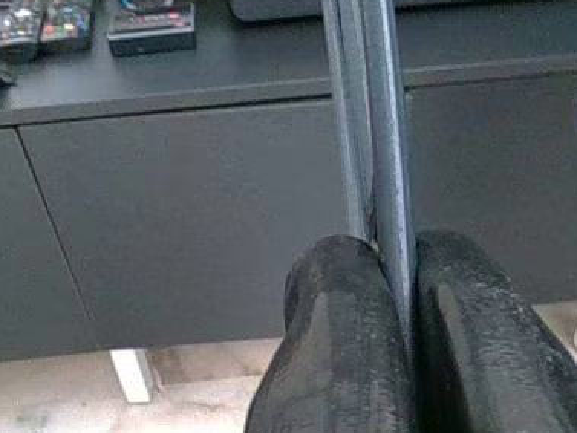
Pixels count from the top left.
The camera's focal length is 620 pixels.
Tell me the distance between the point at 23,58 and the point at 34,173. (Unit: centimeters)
14.0
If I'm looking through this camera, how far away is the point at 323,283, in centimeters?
7.3
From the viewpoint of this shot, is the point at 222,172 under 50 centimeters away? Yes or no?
no
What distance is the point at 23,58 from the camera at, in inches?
27.7
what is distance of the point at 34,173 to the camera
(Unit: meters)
0.657
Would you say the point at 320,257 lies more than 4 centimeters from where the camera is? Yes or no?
yes
